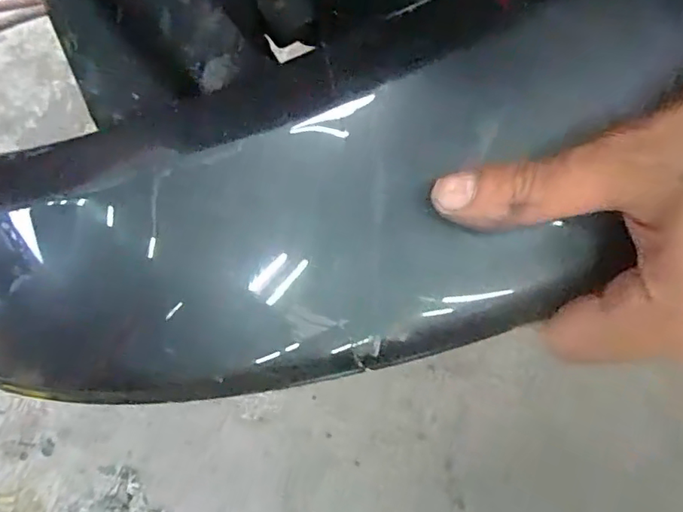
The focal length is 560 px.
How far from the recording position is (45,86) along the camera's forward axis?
74.0 cm

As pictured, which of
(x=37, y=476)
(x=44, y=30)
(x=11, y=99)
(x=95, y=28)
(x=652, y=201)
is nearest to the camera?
(x=652, y=201)

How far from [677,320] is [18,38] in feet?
2.83

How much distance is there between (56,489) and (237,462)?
163mm

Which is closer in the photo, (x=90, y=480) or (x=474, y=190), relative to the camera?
(x=474, y=190)

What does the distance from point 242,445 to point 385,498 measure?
5.18 inches

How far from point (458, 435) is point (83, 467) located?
0.34 meters

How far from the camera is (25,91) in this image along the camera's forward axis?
71.9cm

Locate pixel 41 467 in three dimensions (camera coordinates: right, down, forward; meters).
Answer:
(-0.272, 0.193, 0.474)

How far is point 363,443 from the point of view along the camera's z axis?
51.6cm

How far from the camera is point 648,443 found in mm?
530

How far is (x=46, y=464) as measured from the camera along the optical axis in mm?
477

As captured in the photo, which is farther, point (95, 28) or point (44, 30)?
point (44, 30)

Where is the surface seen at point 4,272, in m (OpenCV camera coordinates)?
(-0.196, 0.010, 0.302)

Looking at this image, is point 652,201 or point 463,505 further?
point 463,505

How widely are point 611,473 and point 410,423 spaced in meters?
0.17

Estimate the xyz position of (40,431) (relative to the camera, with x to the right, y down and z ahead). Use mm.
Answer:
(-282, 165, 491)

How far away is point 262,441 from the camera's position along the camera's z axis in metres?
0.50

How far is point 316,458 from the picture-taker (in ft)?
1.65

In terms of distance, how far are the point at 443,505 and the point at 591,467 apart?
13.0 centimetres

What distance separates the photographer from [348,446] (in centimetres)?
51.3

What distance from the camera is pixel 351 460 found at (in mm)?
508

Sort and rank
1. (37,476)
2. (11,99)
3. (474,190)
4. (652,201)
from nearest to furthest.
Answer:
(652,201), (474,190), (37,476), (11,99)
